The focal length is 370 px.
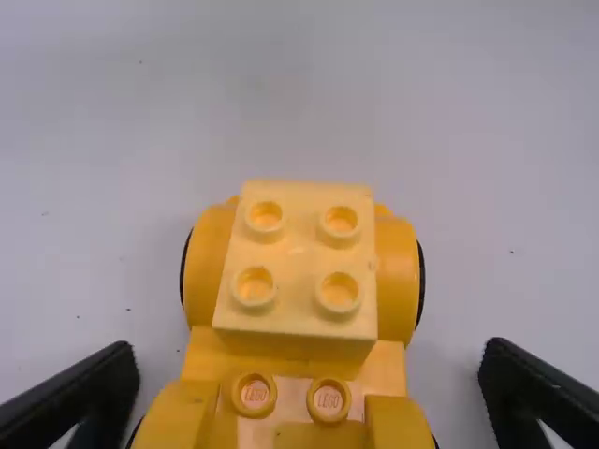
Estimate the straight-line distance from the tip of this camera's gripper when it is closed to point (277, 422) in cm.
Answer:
2.1

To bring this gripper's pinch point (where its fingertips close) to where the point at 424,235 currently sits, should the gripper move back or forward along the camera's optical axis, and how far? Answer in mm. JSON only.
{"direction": "forward", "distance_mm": 33}

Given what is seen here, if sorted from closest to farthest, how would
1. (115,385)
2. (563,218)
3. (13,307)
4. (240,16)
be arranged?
(115,385)
(13,307)
(563,218)
(240,16)

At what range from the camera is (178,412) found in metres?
0.070

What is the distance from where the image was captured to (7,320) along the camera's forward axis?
4.26 inches

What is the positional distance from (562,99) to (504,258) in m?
0.101

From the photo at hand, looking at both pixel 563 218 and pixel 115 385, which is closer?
pixel 115 385

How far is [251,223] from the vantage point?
0.258 feet

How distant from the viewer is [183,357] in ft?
0.341

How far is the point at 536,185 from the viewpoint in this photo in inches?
5.59

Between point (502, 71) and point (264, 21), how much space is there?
12.9cm

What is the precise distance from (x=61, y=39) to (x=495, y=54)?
0.746 ft

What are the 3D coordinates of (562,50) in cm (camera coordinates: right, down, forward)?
(13.7, -9.6, 19.4)

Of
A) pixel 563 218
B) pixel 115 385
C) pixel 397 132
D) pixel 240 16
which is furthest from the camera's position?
pixel 240 16

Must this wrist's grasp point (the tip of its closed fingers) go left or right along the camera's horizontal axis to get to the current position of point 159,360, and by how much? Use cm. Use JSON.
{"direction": "left", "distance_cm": 4.3}

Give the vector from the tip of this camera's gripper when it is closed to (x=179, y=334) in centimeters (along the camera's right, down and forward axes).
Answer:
(-3.8, -0.3, 1.3)

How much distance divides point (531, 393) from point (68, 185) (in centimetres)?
15.8

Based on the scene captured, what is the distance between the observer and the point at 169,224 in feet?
0.421

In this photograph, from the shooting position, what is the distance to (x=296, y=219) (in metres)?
0.082

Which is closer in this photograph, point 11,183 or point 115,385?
point 115,385

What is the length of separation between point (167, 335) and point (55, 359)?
0.031 metres

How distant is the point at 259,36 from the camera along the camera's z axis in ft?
0.638

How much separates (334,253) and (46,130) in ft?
0.477

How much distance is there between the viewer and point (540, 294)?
0.117m

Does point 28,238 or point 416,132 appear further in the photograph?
point 416,132

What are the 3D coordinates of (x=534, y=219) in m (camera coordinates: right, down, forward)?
(0.083, -0.003, 0.133)

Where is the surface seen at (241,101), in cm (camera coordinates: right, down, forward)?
(-3.0, -5.7, 16.5)
